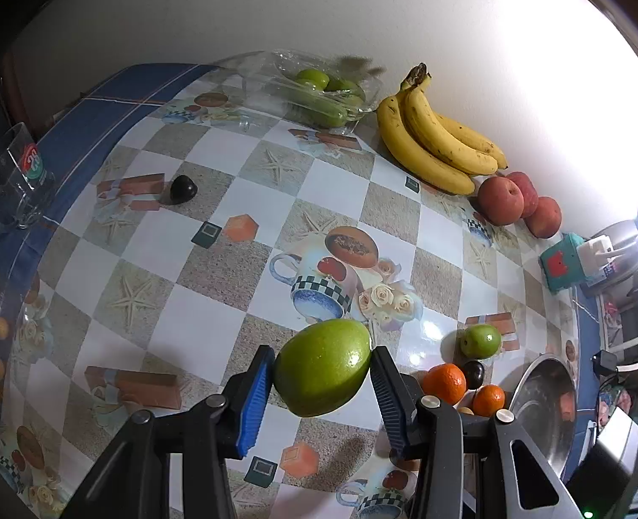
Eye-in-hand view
Depth ordering question: the green fruit seen at (322, 366) in front of the patterned table seen at (214, 307) relative to the camera? -> yep
Looking at this photo, what's the depth of the spot at pixel (435, 346)? (in cm) Round it. -> Estimated at 22 cm.
For this image, is the camera closer to the spot at pixel (524, 148) or not, when compared with the spot at pixel (360, 283)? -> nope
